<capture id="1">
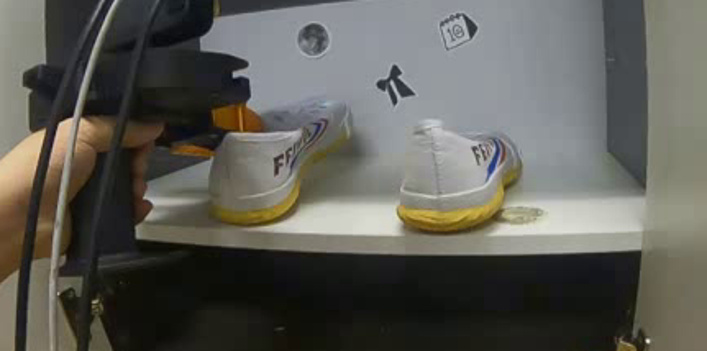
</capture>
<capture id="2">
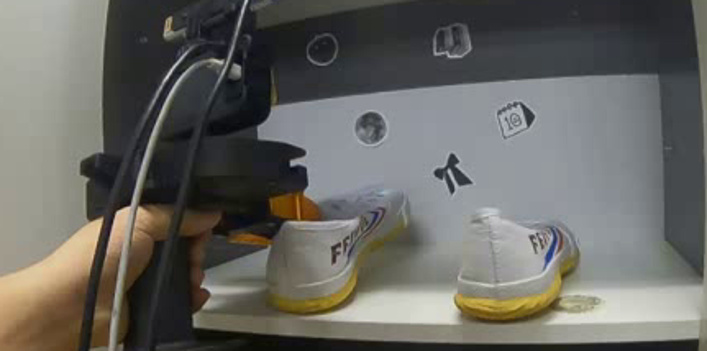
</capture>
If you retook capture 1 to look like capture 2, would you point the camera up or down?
up
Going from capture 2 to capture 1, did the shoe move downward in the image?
no
